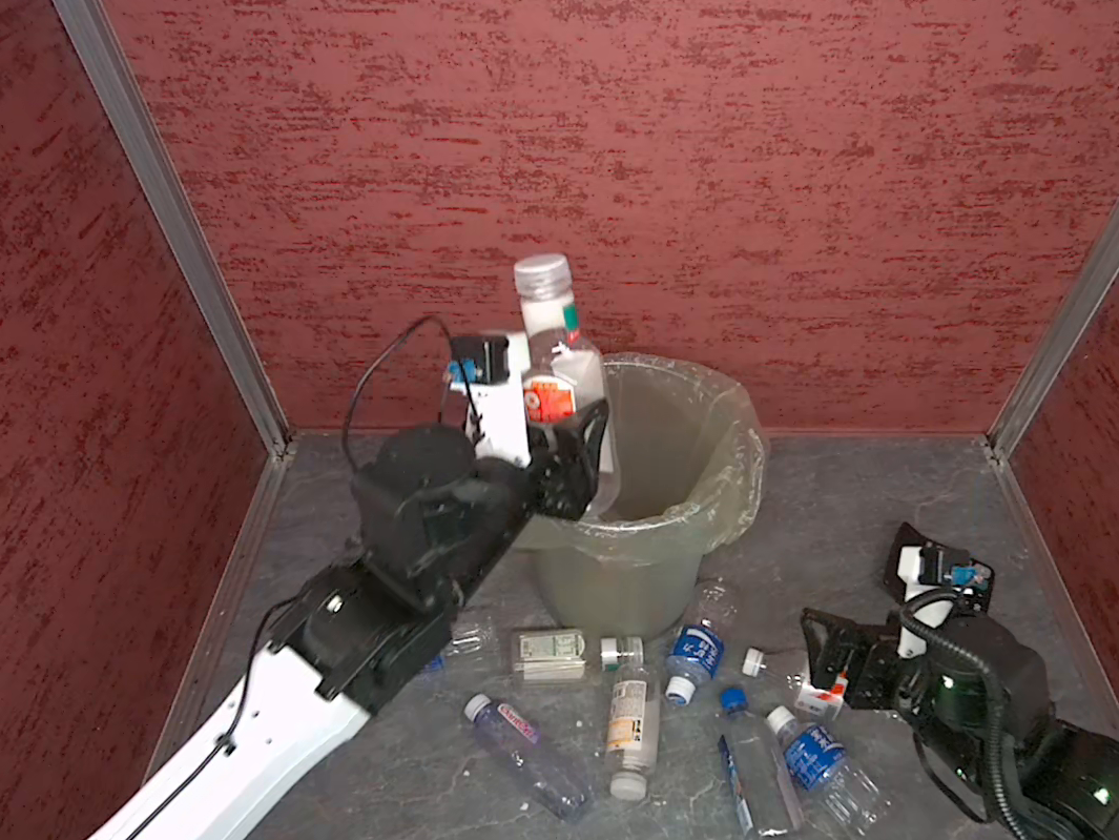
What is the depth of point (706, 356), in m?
1.138
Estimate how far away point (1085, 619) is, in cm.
107.5
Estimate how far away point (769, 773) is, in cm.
88.4
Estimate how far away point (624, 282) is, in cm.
104.0
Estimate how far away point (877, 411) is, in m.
1.237
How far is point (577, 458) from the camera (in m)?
0.548
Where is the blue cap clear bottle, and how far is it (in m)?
(765, 796), 0.865 m
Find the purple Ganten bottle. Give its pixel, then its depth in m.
(513, 737), 0.871 m
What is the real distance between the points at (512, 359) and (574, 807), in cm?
52.8
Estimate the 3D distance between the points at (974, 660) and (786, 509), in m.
0.691
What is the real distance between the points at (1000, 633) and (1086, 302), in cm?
74.8
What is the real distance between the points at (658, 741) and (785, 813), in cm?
16.1
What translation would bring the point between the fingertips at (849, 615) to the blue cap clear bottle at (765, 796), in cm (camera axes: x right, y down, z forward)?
-5.0, 22.6, 14.4
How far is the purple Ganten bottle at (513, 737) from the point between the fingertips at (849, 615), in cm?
40.3
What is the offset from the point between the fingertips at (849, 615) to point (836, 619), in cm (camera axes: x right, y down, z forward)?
-3.8, -0.9, -8.5
